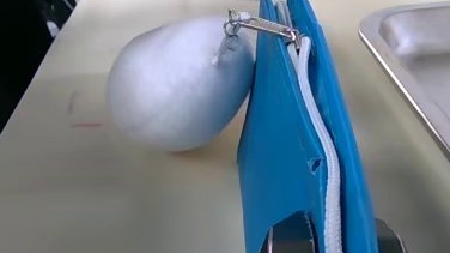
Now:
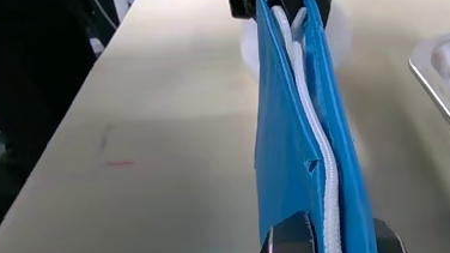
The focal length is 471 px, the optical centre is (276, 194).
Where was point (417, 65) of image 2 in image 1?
[366, 35]
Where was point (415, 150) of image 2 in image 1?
[365, 110]
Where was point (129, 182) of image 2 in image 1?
[98, 143]
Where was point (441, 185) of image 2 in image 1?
[387, 139]
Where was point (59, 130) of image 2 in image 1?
[25, 97]
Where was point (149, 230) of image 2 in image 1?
[119, 184]
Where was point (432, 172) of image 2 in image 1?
[380, 128]
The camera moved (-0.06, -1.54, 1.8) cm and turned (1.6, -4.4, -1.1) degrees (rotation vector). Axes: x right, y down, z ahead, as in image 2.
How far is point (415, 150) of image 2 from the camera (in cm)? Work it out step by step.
In image 1: (365, 110)
Lens distortion: small
Corrected for the turn = (365, 110) rotated by (-1.6, 4.4, 1.1) degrees = (404, 124)
Shift in y = 124 - 150 = -26 px
Pixels from centre = 124 - 194 = -70 px
Depth = (focal length × move down - pixels from centre × move ahead) / shift = (471 × (-1.54) - (-70) × 1.8) / (-26) = (-725.34 - (-126)) / (-26) = -599.34 / (-26) = 23.1 cm
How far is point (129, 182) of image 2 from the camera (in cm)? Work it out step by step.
In image 1: (98, 143)
Lens distortion: small
Corrected for the turn = (98, 143) rotated by (-1.6, 4.4, 1.1) degrees = (140, 154)
Shift in y = 154 - 182 = -28 px
Pixels from centre = 154 - 194 = -40 px
Depth = (focal length × move down - pixels from centre × move ahead) / shift = (471 × (-1.54) - (-40) × 1.8) / (-28) = (-725.34 - (-72)) / (-28) = -653.34 / (-28) = 23.3 cm
